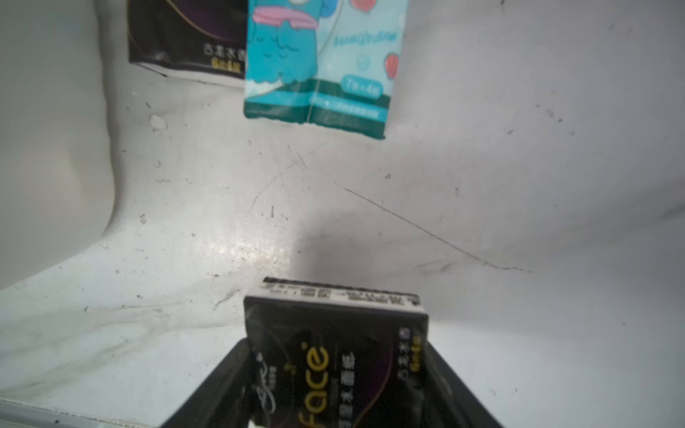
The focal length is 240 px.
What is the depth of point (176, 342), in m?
0.142
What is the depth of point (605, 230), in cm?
11.2
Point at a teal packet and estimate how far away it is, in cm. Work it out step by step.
Pixel: (322, 46)
Opposite edges: (246, 45), (397, 70)
Size in the image = √((397 − 246)² + (70 − 45)²) = 153 px
Physical size ≈ 5.1 cm
Distance = focal length × physical size / size in the image = 240 × 5.1 / 153 = 8.0 cm
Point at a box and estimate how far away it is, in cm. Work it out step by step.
Pixel: (339, 342)
Opposite edges: (253, 351), (423, 359)
Size in the image = √((423 − 253)² + (359 − 351)²) = 170 px
Physical size ≈ 5.5 cm
Distance = focal length × physical size / size in the image = 240 × 5.5 / 170 = 7.8 cm
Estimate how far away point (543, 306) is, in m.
0.122
